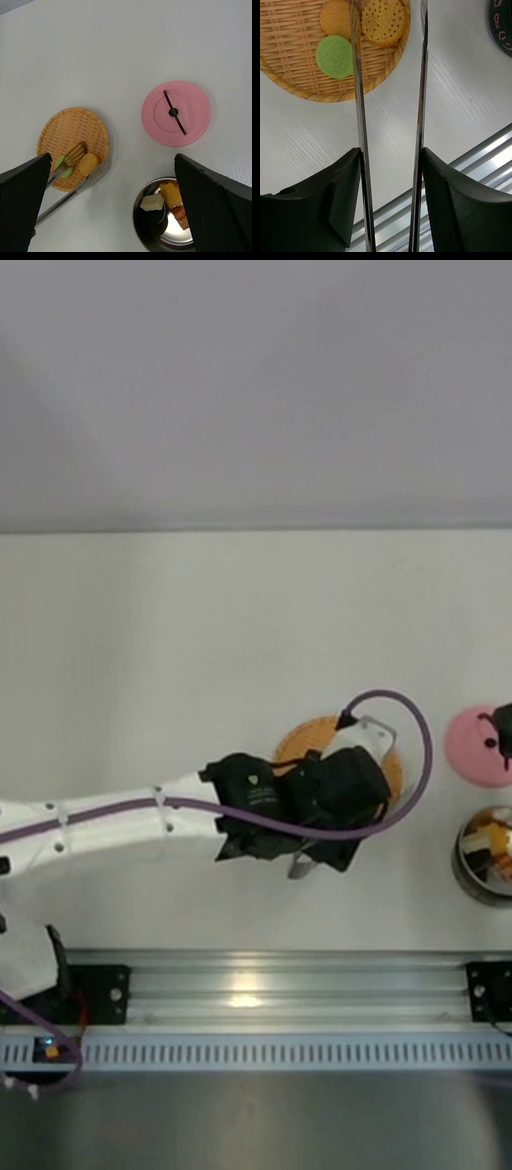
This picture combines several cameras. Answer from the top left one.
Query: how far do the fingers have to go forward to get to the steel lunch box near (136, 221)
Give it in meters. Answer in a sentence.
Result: The forward distance from the fingertips along the gripper's pointing direction to the steel lunch box near (136, 221) is 0.016 meters.
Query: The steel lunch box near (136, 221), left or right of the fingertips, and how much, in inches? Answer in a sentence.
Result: The horizontal offset in the image from the tool tip to the steel lunch box near (136, 221) is 1.4 inches to the right.
